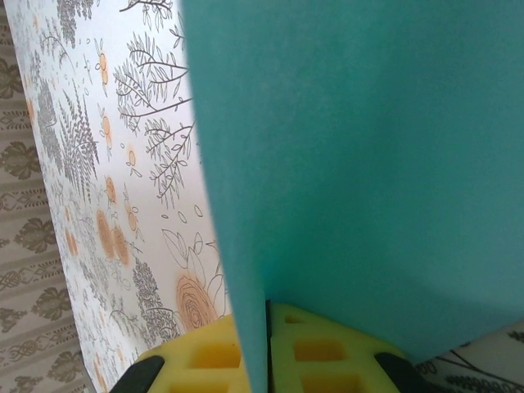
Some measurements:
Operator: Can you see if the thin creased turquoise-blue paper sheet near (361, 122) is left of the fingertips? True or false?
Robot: false
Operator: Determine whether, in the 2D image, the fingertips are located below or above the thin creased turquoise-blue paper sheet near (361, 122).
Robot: below
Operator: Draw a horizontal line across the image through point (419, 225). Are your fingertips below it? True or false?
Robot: true
